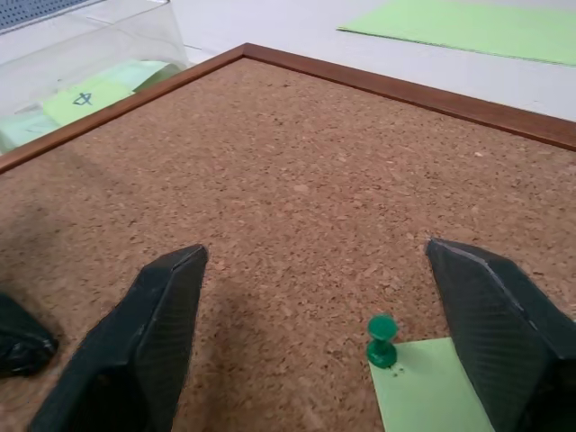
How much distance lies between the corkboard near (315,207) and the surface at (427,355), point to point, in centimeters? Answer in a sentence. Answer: A straight line from the corkboard near (315,207) to the surface at (427,355) would be 6.5 cm long.
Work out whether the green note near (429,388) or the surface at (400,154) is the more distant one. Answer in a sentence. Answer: Of the green note near (429,388) and the surface at (400,154), the more distant from the viewpoint is the surface at (400,154).
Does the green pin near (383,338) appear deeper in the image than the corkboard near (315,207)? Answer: Nope
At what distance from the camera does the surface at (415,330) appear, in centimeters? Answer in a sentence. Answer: Looking through the camera, the surface at (415,330) is about 9.6 cm away.
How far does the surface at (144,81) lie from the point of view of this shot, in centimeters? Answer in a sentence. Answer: Along the camera's viewing axis, the surface at (144,81) is 26.1 cm out.
